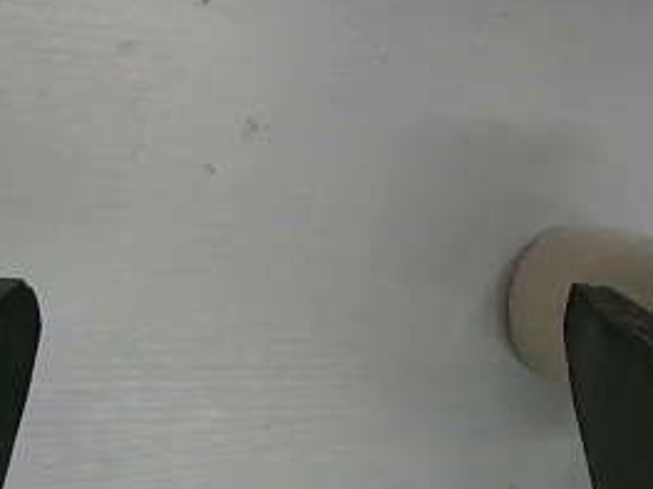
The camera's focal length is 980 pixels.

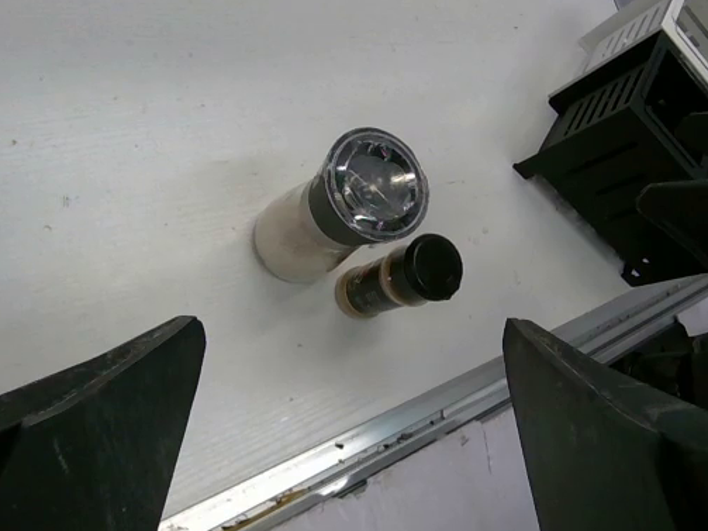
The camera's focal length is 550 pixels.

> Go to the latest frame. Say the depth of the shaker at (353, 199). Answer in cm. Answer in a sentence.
It's 28.3 centimeters away.
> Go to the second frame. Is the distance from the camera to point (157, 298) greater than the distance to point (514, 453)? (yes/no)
no
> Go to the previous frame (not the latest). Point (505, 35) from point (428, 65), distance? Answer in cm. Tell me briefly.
Roughly 3.7 centimeters in a straight line.
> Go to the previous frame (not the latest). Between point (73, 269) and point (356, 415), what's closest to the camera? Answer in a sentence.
Point (73, 269) is closer to the camera.
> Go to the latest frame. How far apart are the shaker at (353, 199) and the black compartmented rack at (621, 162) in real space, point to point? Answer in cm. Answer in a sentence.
It comes to 28.8 centimeters.
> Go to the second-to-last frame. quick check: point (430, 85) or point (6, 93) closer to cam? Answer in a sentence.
Point (6, 93) is nearer.
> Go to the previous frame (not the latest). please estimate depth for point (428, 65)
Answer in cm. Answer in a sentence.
Its depth is about 35.8 centimeters.
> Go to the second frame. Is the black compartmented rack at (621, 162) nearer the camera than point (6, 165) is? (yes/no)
no
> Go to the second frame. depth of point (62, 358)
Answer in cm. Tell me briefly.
Looks like 32.6 centimeters.
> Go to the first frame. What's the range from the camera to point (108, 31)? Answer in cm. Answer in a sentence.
It's 30.7 centimeters away.
